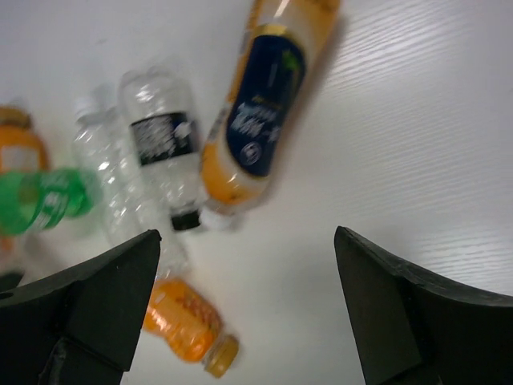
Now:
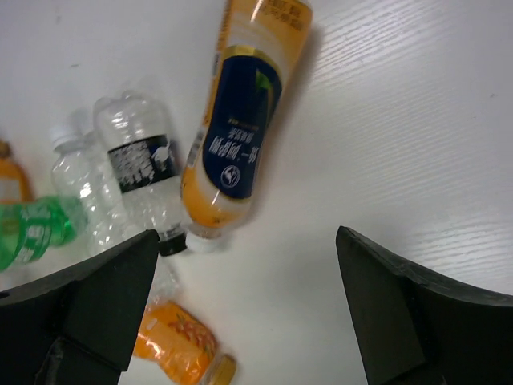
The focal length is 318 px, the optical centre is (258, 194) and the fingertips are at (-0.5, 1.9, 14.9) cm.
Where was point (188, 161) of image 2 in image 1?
[210, 137]
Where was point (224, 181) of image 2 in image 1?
[243, 158]
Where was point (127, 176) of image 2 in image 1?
[147, 149]
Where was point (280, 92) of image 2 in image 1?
[304, 75]
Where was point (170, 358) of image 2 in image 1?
[176, 332]
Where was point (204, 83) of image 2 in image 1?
[227, 68]
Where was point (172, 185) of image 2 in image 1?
[190, 162]
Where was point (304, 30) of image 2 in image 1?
[333, 14]
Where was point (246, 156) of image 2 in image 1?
[267, 134]
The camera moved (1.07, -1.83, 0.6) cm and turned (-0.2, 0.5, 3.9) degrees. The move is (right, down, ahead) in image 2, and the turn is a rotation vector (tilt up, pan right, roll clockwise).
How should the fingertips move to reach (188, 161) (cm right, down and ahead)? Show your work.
In image 1: (210, 137)
Lens distortion: small
Without the rotation = (210, 137) rotated by (0.2, -0.5, -3.9) degrees = (203, 139)
Disparity in y = 139 - 161 = -22 px
Pixels from centre = 139 - 194 = -55 px
Depth = (focal length · move down - pixels from centre · move ahead) / disparity = (318 · (-1.83) - (-55) · 0.6) / (-22) = (-581.94 - (-33)) / (-22) = -548.94 / (-22) = 25.0 cm
Right of the camera = (x - centre x) · depth / focal length = (188 - 258) · 25.0 / 318 = -5.5 cm
Down from the camera = (y - centre y) · depth / focal length = (161 - 194) · 25.0 / 318 = -2.6 cm
Offset = (right, down, depth) - fingertips = (-5.5, -2.6, 25.0) - (-0.5, 1.9, 14.9) = (-5.0, -4.5, 10.1) cm
If I closed now, would that point be between the fingertips? no
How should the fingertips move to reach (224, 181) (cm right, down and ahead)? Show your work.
In image 1: (243, 158)
Lens distortion: small
Without the rotation = (243, 158) rotated by (0.2, -0.5, -3.9) degrees = (238, 158)
Disparity in y = 158 - 181 = -23 px
Pixels from centre = 158 - 194 = -36 px
Depth = (focal length · move down - pixels from centre · move ahead) / disparity = (318 · (-1.83) - (-36) · 0.6) / (-23) = (-581.94 - (-21.6)) / (-23) = -560.34 / (-23) = 24.4 cm
Right of the camera = (x - centre x) · depth / focal length = (224 - 258) · 24.4 / 318 = -2.6 cm
Down from the camera = (y - centre y) · depth / focal length = (181 - 194) · 24.4 / 318 = -1.0 cm
Offset = (right, down, depth) - fingertips = (-2.6, -1.0, 24.4) - (-0.5, 1.9, 14.9) = (-2.1, -2.9, 9.5) cm
If I closed now, would that point be between the fingertips? no
